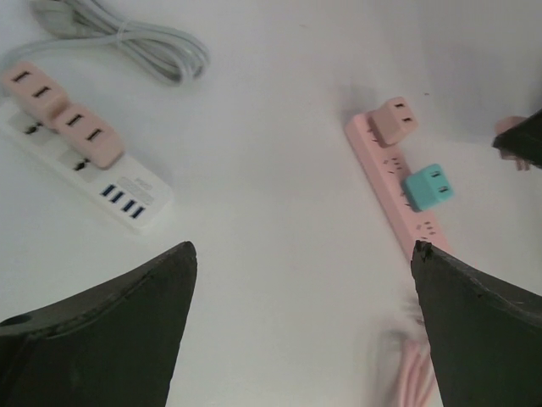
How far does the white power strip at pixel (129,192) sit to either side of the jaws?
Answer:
My estimate is 154 millimeters left.
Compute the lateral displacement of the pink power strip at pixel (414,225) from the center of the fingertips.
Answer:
124 millimeters right or so.
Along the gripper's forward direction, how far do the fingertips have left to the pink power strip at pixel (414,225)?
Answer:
164 millimeters forward.
